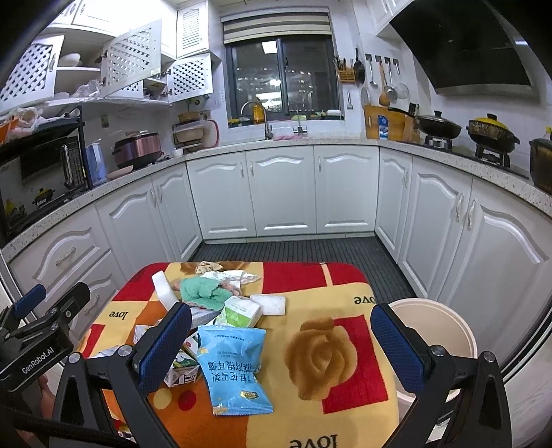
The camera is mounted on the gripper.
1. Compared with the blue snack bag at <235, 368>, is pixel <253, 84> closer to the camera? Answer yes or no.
No.
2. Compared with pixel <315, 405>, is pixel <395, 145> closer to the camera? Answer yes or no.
No.
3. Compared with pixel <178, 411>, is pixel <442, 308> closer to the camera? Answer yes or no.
No.
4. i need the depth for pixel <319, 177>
139.0cm.
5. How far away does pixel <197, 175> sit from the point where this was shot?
142.1cm.
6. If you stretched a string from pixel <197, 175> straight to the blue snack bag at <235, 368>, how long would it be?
147.6cm.
